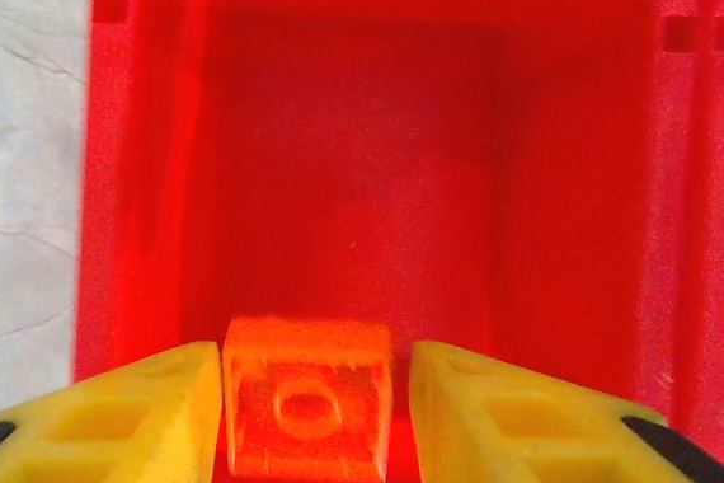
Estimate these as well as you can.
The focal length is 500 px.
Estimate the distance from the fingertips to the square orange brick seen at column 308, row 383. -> 0.1 inches.
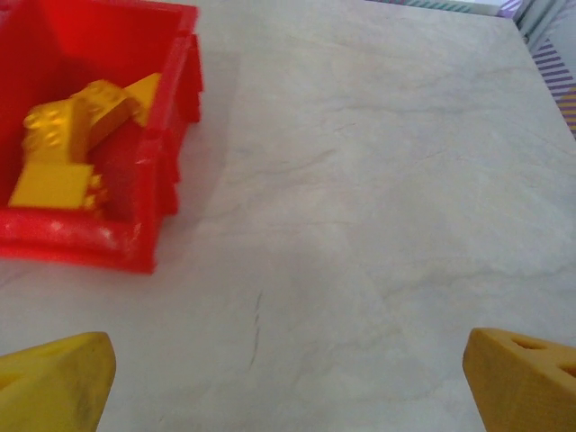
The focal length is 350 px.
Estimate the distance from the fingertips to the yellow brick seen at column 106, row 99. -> 10.0 inches.
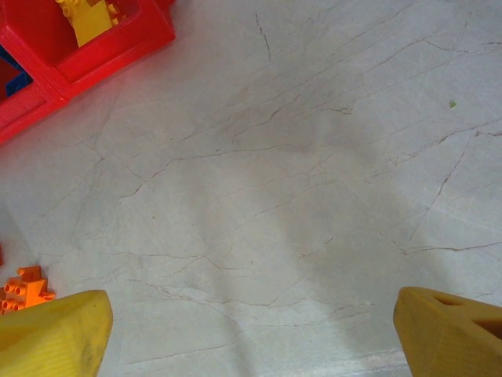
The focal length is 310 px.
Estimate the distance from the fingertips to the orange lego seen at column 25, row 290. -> 11.8 inches.
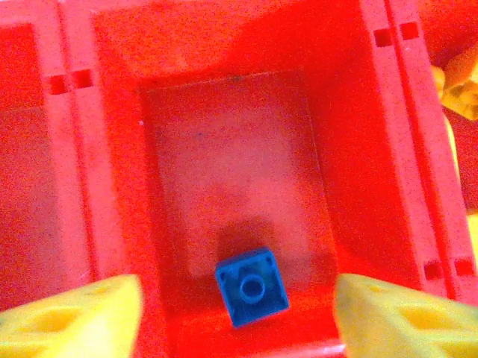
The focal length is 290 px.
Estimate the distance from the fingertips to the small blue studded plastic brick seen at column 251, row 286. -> 2.7 inches.
